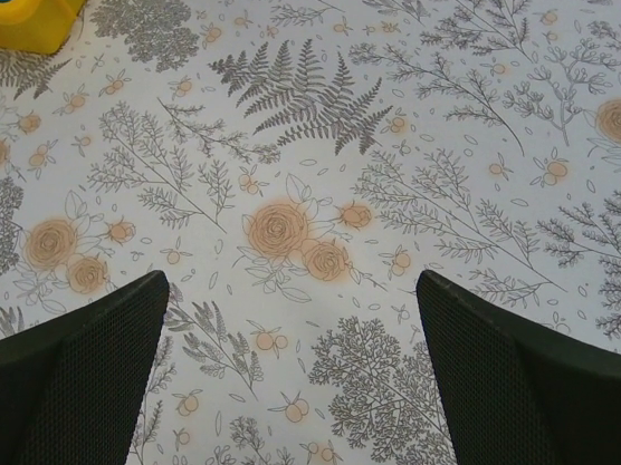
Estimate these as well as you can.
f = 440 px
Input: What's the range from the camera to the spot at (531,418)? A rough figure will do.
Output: 3 inches or so.
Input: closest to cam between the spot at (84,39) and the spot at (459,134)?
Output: The spot at (459,134) is the nearer one.
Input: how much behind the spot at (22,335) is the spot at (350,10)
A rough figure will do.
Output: It's 11 inches farther away.
